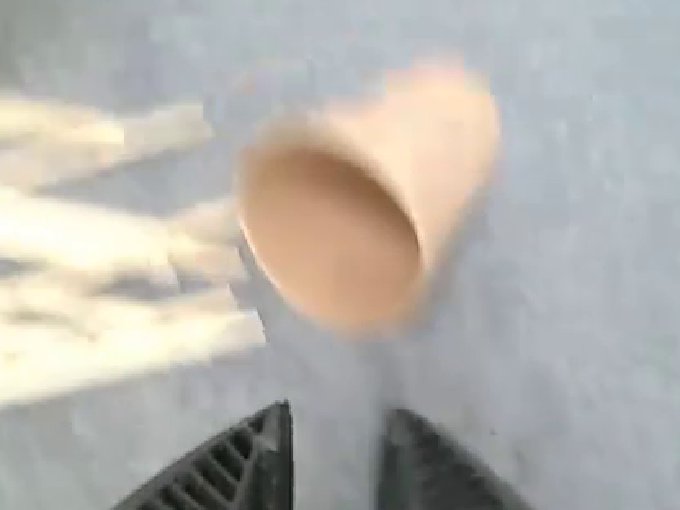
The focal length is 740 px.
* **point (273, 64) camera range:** 32.8 centimeters
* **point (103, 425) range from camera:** 22.6 centimeters
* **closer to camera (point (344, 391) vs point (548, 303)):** point (344, 391)
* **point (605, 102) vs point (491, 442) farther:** point (605, 102)
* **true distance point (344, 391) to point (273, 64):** 15.3 centimeters
